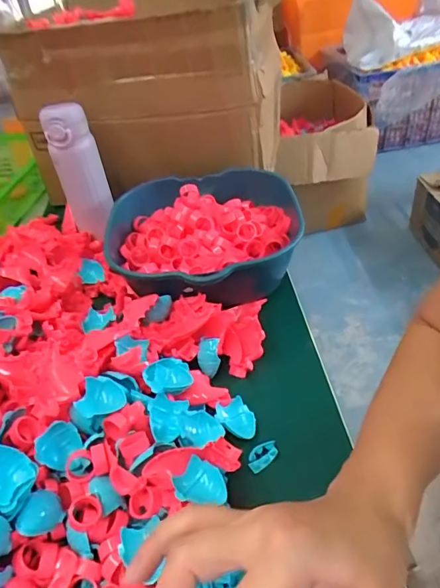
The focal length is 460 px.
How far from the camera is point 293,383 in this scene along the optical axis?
51.6 centimetres

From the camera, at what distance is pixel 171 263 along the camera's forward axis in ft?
1.902

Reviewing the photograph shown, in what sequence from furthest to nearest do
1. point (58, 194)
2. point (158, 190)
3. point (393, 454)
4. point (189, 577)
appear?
point (58, 194), point (158, 190), point (393, 454), point (189, 577)

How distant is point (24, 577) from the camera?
353 millimetres

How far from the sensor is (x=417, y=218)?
1.747 meters

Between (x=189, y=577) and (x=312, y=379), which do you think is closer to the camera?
(x=189, y=577)

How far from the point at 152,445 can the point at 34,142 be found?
602 mm

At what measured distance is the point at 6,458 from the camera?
1.179ft

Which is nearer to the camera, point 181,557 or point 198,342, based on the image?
point 181,557

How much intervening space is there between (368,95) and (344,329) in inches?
58.38

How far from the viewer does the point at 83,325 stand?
548 mm

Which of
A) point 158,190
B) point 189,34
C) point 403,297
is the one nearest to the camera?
point 189,34

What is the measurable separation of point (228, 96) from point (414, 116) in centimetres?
227.4

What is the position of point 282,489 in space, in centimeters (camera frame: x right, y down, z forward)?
(5.7, 17.8, 42.0)

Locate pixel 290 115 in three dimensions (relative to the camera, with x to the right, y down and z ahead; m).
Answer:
(0.302, -0.762, 1.967)

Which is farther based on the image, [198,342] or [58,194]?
[58,194]

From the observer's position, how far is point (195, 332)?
0.509 meters

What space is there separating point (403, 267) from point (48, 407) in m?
1.569

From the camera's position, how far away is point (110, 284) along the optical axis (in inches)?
23.68

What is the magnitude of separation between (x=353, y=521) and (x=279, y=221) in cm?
44.0

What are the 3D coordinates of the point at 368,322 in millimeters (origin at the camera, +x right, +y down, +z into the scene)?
(497, 94, 1533)

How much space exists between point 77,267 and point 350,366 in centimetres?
97.7

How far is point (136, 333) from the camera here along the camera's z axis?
1.685ft
